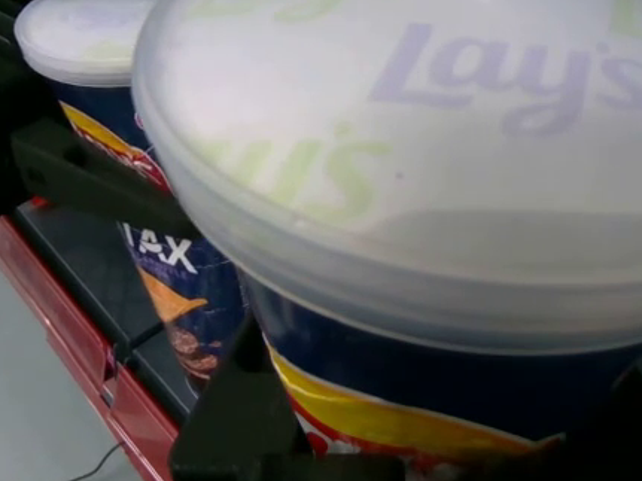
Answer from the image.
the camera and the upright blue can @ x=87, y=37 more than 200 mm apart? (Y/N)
N

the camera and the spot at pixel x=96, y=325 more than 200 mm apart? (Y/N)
Y

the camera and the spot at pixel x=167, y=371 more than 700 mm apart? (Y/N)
N

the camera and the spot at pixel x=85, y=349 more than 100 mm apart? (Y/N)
Y

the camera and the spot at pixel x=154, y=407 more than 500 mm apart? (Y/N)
N

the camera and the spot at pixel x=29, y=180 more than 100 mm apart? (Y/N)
Y

